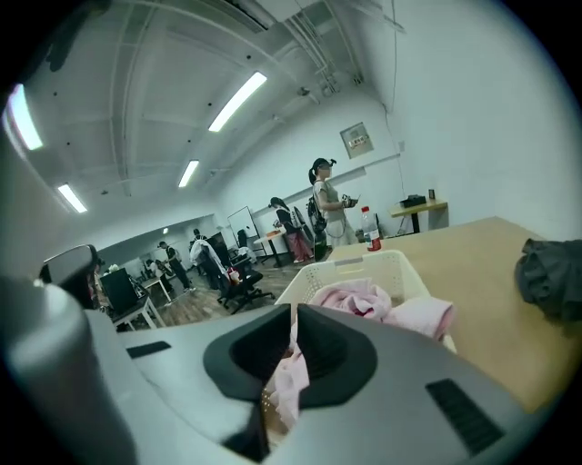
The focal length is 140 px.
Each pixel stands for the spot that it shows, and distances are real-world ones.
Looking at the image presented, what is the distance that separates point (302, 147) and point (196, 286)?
186.88 inches

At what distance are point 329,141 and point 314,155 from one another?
0.417 m

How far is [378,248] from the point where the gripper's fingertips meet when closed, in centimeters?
54.0

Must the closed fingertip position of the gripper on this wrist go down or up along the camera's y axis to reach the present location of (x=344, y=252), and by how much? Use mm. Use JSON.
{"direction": "down", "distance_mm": 47}

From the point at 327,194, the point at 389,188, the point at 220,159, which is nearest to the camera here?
the point at 327,194

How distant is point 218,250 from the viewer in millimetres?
1927

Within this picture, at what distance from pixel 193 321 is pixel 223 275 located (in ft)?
4.111

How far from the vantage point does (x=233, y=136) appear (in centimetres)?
265.1

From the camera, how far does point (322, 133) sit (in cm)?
229.1

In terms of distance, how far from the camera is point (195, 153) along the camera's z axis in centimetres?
265.2

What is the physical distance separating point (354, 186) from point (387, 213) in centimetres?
81.3

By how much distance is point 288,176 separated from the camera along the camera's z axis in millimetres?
2977

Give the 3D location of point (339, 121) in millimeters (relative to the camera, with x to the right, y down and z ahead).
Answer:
(835, -2099, 2050)

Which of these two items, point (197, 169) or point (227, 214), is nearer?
point (197, 169)

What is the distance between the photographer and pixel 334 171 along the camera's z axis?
2479mm

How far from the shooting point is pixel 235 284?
67.25 inches

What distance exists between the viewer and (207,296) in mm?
2674

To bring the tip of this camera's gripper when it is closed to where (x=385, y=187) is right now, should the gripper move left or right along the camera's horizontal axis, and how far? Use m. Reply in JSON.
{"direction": "right", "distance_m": 1.621}

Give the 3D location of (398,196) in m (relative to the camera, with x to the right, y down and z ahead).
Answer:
(1.839, -0.672, 2.044)

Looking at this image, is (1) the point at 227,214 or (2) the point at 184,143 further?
(1) the point at 227,214

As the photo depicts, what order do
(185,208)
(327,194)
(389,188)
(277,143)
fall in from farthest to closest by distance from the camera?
1. (185,208)
2. (277,143)
3. (389,188)
4. (327,194)

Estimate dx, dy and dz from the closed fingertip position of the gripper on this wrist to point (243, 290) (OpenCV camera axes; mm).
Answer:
(-651, 664, 1537)

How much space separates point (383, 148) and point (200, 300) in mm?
4726

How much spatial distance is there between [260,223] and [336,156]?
2.652 meters

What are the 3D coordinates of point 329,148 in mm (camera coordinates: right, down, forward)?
(675, -1656, 2346)

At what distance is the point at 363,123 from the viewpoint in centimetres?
188.1

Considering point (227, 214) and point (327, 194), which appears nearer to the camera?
point (327, 194)
